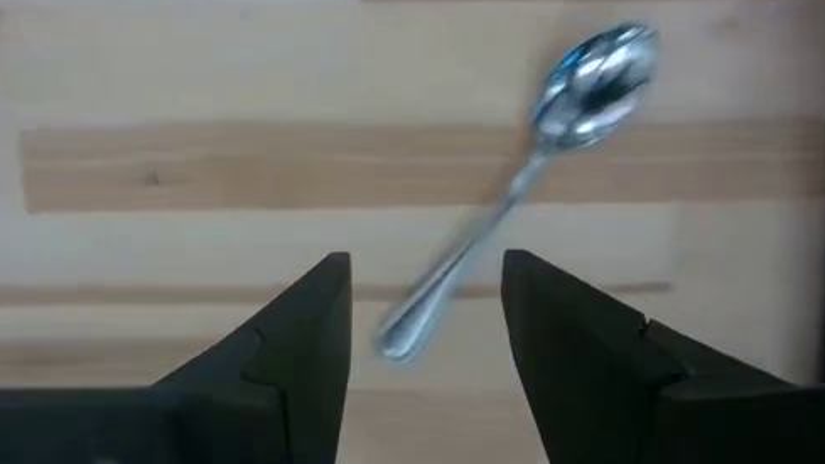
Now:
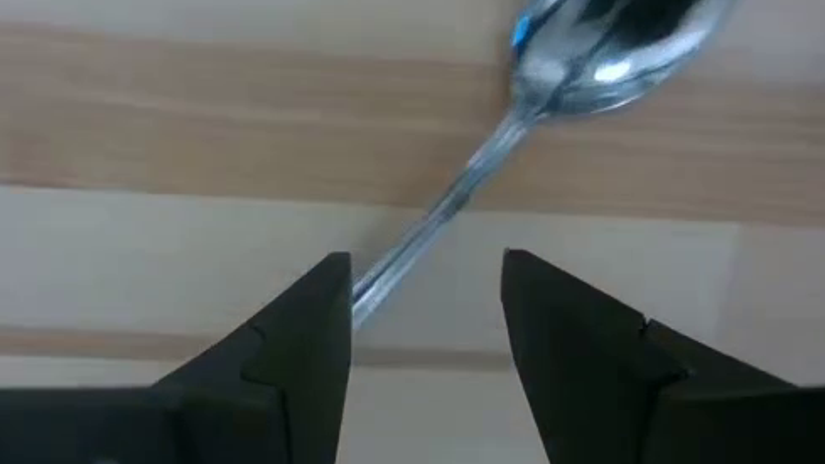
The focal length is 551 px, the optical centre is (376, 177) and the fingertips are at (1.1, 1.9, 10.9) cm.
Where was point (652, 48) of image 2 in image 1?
[606, 115]
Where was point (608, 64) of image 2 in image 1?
[584, 124]
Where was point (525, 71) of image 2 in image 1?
[541, 128]
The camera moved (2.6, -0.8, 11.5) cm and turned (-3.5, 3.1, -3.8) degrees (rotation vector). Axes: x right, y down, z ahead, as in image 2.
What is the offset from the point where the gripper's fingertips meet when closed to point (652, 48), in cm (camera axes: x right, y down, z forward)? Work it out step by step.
In image 1: (606, 115)
Lens distortion: small
Corrected for the turn = (606, 115) rotated by (3.5, -3.1, 3.8) degrees = (578, 97)
Disparity in x = 578 − 652 = -74 px
Pixels from centre = 578 − 376 = 202 px
Depth = (focal length × move right − pixels from centre × move ahead) ÷ disparity = (551 × 2.6 − 202 × 11.5) ÷ (-74) = (1432.6 − 2323) ÷ (-74) = -890.4 ÷ (-74) = 12.0 cm
Right of the camera = (x − centre x) × depth ÷ focal length = (652 − 376) × 12.0 ÷ 551 = 6.0 cm
Down from the camera = (y − centre y) × depth ÷ focal length = (48 − 177) × 12.0 ÷ 551 = -2.8 cm
Offset = (right, down, depth) − fingertips = (6.0, -2.8, 12.0) − (1.1, 1.9, 10.9) = (4.9, -4.7, 1.1) cm
Between the fingers? no
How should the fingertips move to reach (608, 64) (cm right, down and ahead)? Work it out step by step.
In image 1: (584, 124)
Lens distortion: small
Corrected for the turn = (584, 124) rotated by (3.5, -3.1, 3.8) degrees = (556, 104)
Disparity in x = 556 − 608 = -52 px
Pixels from centre = 556 − 376 = 180 px
Depth = (focal length × move right − pixels from centre × move ahead) ÷ disparity = (551 × 2.6 − 180 × 11.5) ÷ (-52) = (1432.6 − 2070) ÷ (-52) = -637.4 ÷ (-52) = 12.3 cm
Right of the camera = (x − centre x) × depth ÷ focal length = (608 − 376) × 12.3 ÷ 551 = 5.2 cm
Down from the camera = (y − centre y) × depth ÷ focal length = (64 − 177) × 12.3 ÷ 551 = -2.5 cm
Offset = (right, down, depth) − fingertips = (5.2, -2.5, 12.3) − (1.1, 1.9, 10.9) = (4.1, -4.4, 1.4) cm
Between the fingers? no
